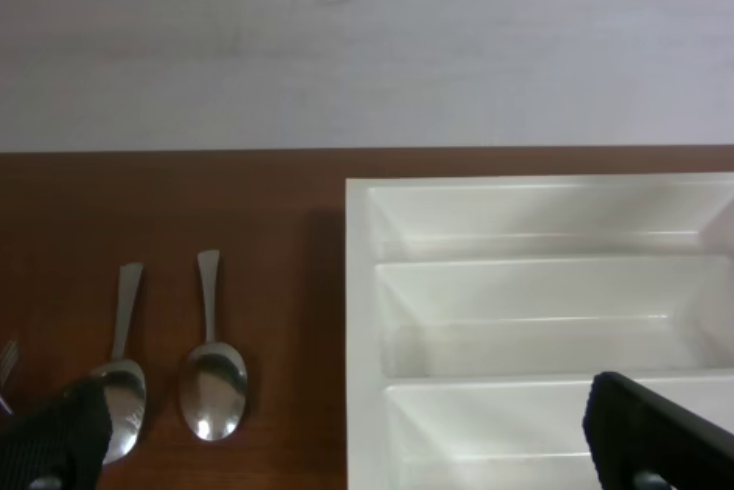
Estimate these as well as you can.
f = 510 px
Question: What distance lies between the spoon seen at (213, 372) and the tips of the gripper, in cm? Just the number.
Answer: 23.0

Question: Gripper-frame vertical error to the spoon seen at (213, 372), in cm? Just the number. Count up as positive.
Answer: -14.1

